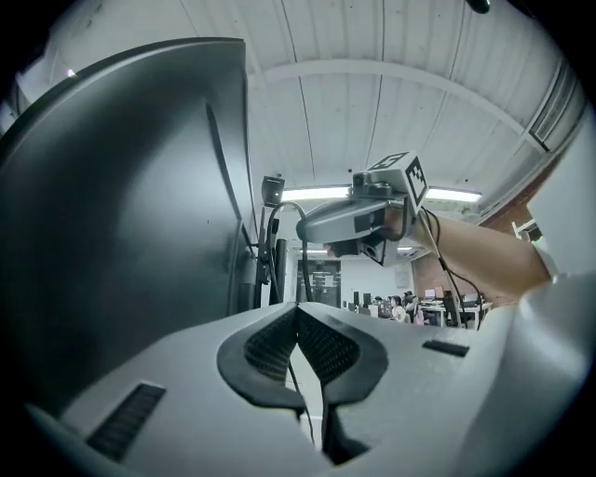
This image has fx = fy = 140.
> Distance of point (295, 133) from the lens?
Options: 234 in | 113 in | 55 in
55 in
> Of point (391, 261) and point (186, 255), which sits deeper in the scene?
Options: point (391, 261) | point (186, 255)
point (391, 261)
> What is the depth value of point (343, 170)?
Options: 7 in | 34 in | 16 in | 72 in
72 in
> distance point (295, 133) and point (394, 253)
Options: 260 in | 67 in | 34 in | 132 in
67 in
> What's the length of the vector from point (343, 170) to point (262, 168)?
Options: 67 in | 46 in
46 in
